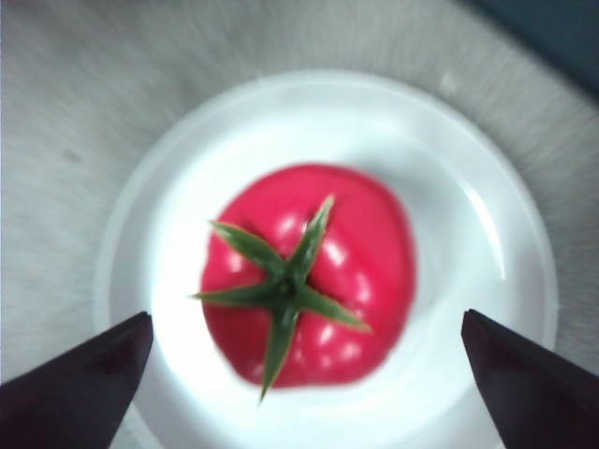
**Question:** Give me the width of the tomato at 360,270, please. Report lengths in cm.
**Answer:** 6.9 centimeters

